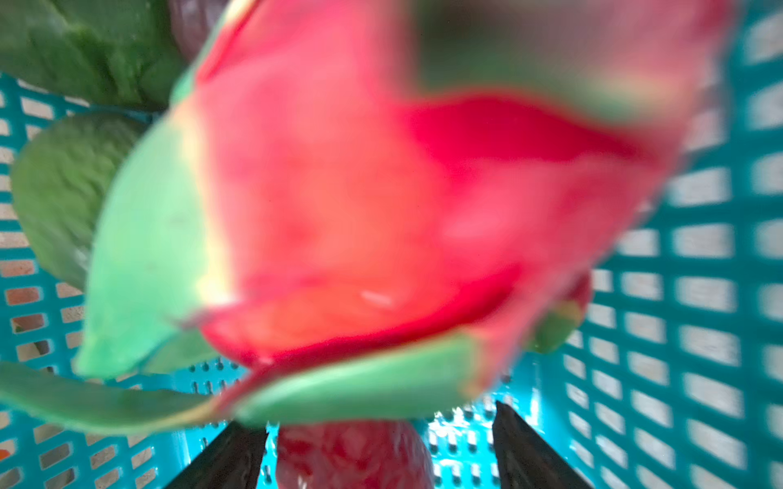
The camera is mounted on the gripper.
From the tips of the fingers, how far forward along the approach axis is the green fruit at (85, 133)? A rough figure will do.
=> Still 3 centimeters.
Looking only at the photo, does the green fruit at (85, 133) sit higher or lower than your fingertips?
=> The green fruit at (85, 133) is higher in the photo.
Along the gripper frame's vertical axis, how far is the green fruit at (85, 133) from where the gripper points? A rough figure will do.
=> You'd move 8 centimeters up.
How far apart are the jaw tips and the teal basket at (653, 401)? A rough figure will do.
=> I'd put it at 8 centimeters.
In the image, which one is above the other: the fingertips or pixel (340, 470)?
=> In the image, the fingertips are above pixel (340, 470).
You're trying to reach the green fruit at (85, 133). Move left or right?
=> That's left.
